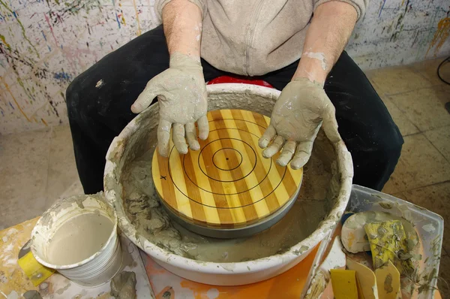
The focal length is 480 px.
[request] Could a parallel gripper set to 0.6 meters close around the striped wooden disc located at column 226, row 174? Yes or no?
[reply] Yes.
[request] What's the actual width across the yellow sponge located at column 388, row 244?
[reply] Roughly 0.077 meters.
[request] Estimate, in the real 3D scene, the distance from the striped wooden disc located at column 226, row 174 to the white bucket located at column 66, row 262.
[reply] Roughly 0.356 meters.
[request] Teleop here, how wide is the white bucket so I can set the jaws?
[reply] Roughly 0.180 meters.
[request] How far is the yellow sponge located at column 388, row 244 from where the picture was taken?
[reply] Roughly 0.959 meters.
